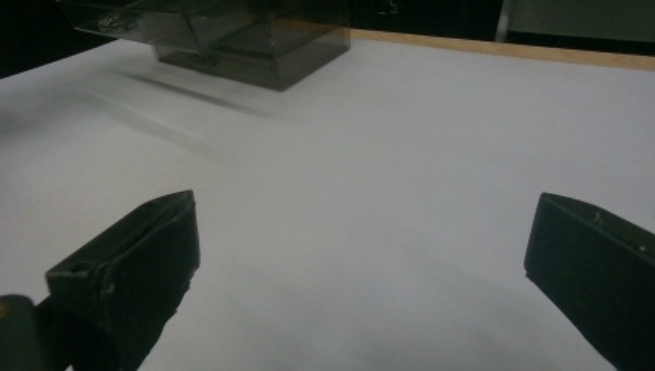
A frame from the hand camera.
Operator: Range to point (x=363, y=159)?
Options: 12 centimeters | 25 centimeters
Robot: 25 centimeters
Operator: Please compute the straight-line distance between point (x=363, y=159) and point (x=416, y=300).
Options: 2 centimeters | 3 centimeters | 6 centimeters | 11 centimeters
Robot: 11 centimeters
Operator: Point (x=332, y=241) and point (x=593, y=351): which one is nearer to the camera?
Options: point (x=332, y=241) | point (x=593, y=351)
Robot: point (x=593, y=351)
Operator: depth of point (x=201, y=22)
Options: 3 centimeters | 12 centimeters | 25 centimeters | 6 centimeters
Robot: 25 centimeters
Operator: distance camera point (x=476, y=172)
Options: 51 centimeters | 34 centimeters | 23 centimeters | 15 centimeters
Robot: 23 centimeters
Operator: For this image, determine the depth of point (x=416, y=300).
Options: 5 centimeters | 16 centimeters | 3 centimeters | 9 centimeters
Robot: 16 centimeters
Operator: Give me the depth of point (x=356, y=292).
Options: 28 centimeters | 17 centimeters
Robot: 17 centimeters
